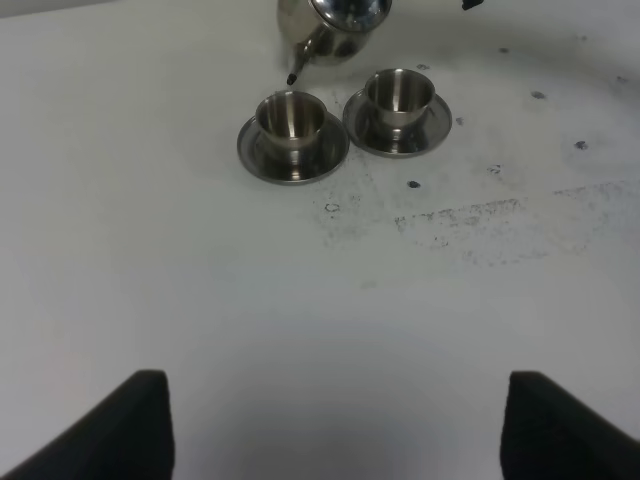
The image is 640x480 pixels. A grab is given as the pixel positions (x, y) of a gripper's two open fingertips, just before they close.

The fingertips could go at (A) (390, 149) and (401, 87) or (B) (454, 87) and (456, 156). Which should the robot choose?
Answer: A

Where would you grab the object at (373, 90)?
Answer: [[348, 119], [441, 130]]

